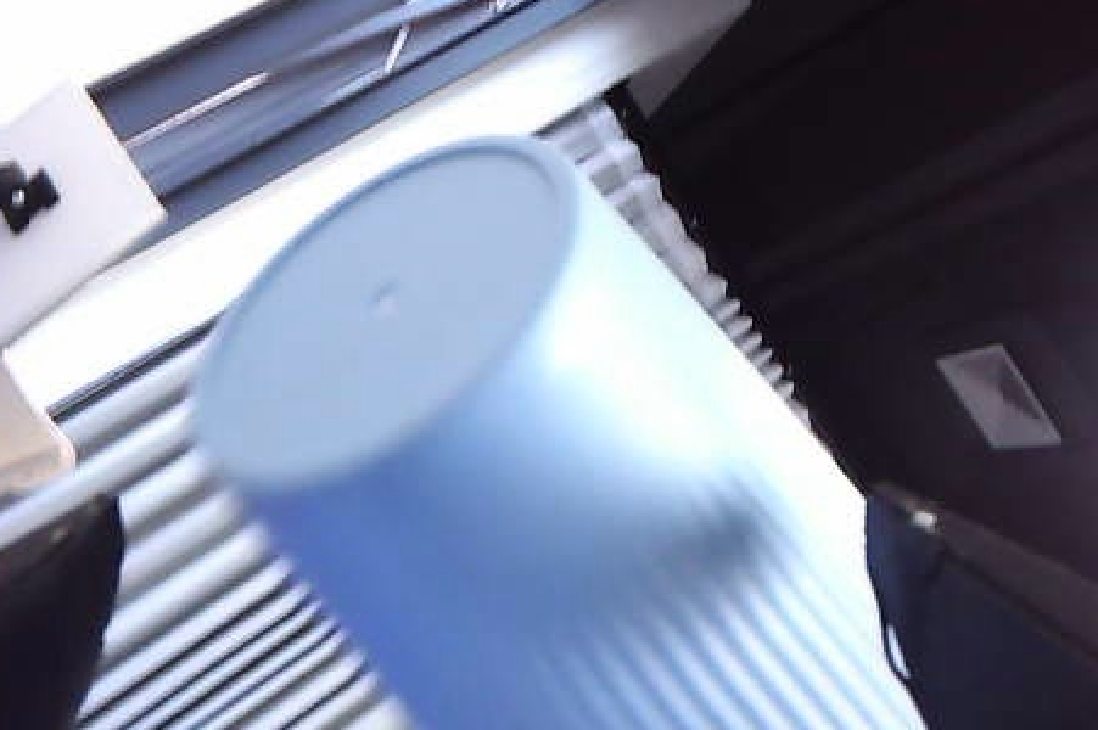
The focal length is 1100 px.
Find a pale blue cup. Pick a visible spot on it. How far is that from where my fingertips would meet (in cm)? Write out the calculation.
Where the fingertips would meet: pixel (494, 526), depth ≈ 13.3 cm
Pale blue cup: pixel (527, 521), depth ≈ 13.3 cm
Ahead = object depth - fingertip depth = 13.3 - 13.3 = 0.0 cm
Right of the fingertips ≈ 0.4 cm
Down from the fingertips ≈ 0.0 cm
Total distance = √(ahead² + right² + down²) = √(0.0² + 0.4² + 0.0²) = 0.4 cm
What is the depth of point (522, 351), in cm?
13.3
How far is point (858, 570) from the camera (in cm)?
14.7
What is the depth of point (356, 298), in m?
0.157
